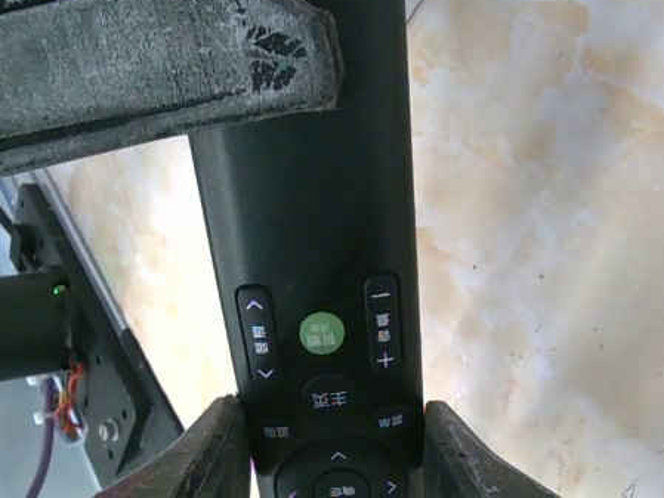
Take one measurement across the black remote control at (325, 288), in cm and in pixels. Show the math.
Real span ~ 3.7 cm
Opposite edges: (221, 293), (416, 284)
Span in pixels = sqrt((416 - 221)**2 + (293 - 284)**2) = 195 px
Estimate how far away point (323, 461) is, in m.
0.13
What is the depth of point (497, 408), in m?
0.18
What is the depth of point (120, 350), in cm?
35.9
